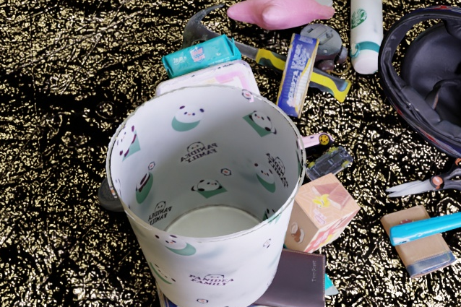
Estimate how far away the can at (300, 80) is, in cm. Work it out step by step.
Edges: (306, 35), (286, 114)
Actual size ≈ 14.5 cm
Apparent size = sqrt((306 - 286)^2 + (114 - 35)^2) = 81 px
Focal length ≈ 660 px
Depth = focal length * actual size / apparent size = 660 * 14.5 / 81 = 118.1 cm
